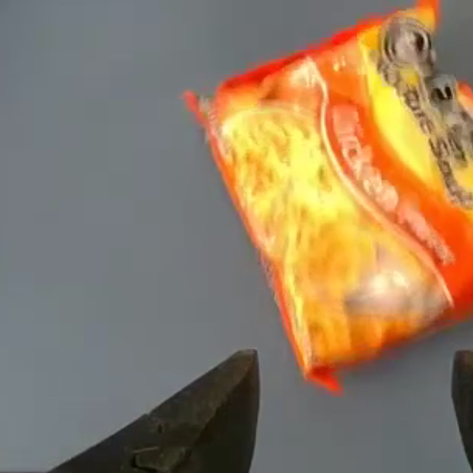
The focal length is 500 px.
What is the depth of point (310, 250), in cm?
17.2
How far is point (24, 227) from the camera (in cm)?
22.9
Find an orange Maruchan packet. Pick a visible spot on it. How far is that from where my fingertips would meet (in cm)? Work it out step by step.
Where the fingertips would meet: at (358, 371), depth ≈ 11.0 cm
Orange Maruchan packet: at (405, 214), depth ≈ 16.8 cm
Forward = object depth - fingertip depth = 16.8 - 11.0 = 5.8 cm
Right of the fingertips ≈ 2.1 cm
Down from the fingertips ≈ -4.2 cm
Straight-line distance = sqrt(forward^2 + right^2 + down^2) = sqrt(5.8^2 + 2.1^2 + (-4.2)^2) = 7.5 cm
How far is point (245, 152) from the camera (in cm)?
18.5
